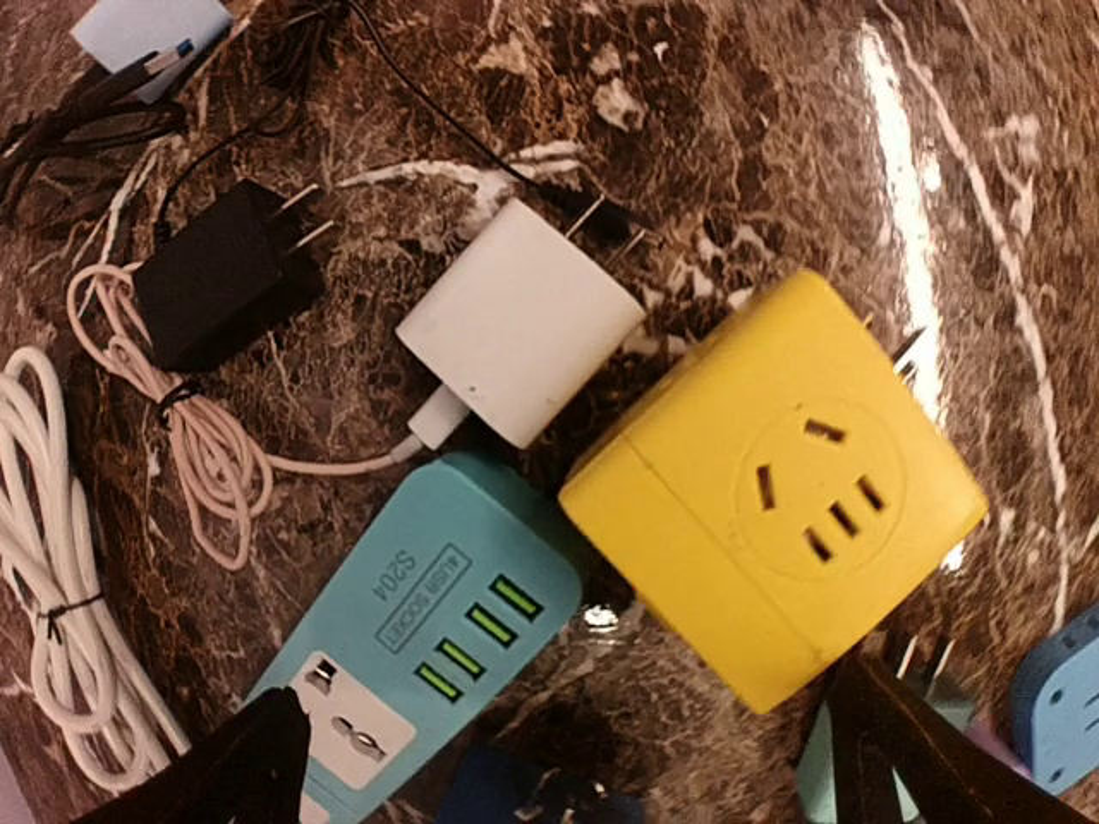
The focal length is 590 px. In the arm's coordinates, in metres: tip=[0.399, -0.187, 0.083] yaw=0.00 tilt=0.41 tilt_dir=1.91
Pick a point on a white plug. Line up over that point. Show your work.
White plug: pixel (521, 321)
Where the gripper would land: (581, 602)
Error right in the picture ≈ -0.010 m
Error up in the picture ≈ 0.073 m
Picture right, in the arm's axes = (cos(yaw), sin(yaw)) = (cos(0.00), sin(0.00)) = (1.000, 0.000)
Picture up, in the arm's axes = (-sin(yaw), cos(yaw)) = (0.000, 1.000)
Move = error right × picture right + error up × picture up = -0.010 × (1.000, 0.000) + 0.073 × (0.000, 1.000) = (-0.010, 0.073) m
Goal = tip + move = (0.399, -0.187) + (-0.010, 0.073) = (0.389, -0.114) m
Distance to move = √((-0.010)² + 0.073²) = 0.074 m
Lined up to begin with (within 0.02 m)? 0.074 ≥ 0.02, so no
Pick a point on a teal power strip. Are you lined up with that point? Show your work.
Teal power strip: pixel (459, 582)
Where the gripper would land: (581, 602)
Error right in the picture ≈ -0.025 m
Error up in the picture ≈ 0.015 m
Picture right, in the arm's axes = (cos(yaw), sin(yaw)) = (cos(0.00), sin(0.00)) = (1.000, 0.000)
Picture up, in the arm's axes = (-sin(yaw), cos(yaw)) = (0.000, 1.000)
Move = error right × picture right + error up × picture up = -0.025 × (1.000, 0.000) + 0.015 × (0.000, 1.000) = (-0.025, 0.015) m
Goal = tip + move = (0.399, -0.187) + (-0.025, 0.015) = (0.374, -0.172) m
Distance to move = √((-0.025)² + 0.015²) = 0.029 m
Lined up (within 0.02 m)? 0.029 ≥ 0.02, so no
